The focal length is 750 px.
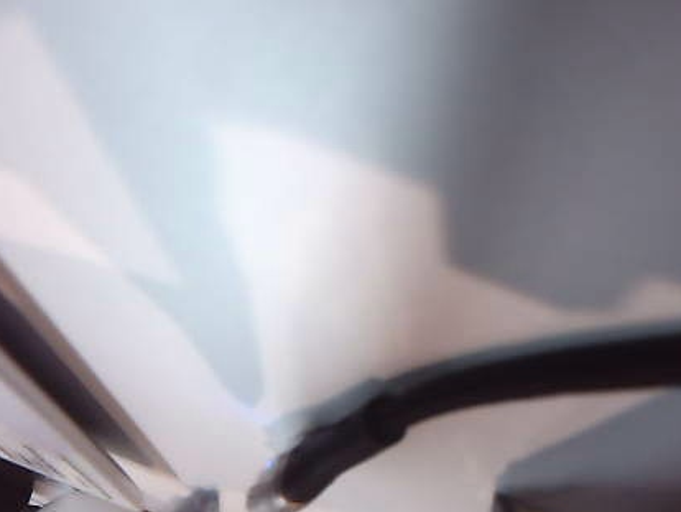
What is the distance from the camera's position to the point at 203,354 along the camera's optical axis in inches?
4.03

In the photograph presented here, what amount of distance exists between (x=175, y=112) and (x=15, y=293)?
0.064m

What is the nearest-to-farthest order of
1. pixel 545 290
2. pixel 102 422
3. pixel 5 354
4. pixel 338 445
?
pixel 545 290, pixel 338 445, pixel 5 354, pixel 102 422

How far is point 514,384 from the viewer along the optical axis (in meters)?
0.069

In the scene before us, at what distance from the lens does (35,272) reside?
0.331ft

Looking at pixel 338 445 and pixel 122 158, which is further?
pixel 338 445

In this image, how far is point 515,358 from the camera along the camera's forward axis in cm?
6.9

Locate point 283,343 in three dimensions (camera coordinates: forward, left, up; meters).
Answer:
(0.088, 0.006, -0.010)

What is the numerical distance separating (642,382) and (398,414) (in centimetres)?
3.1

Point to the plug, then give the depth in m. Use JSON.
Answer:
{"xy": [275, 488], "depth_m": 0.103}

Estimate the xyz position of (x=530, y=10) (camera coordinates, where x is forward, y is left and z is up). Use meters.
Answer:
(0.037, -0.010, 0.013)

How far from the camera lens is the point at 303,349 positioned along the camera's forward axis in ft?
0.288

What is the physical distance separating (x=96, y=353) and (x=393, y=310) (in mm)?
66

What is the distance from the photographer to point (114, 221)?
7.9 centimetres

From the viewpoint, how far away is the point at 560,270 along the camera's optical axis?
0.055 meters

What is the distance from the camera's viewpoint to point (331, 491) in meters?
0.136

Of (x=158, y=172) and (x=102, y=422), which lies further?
(x=102, y=422)
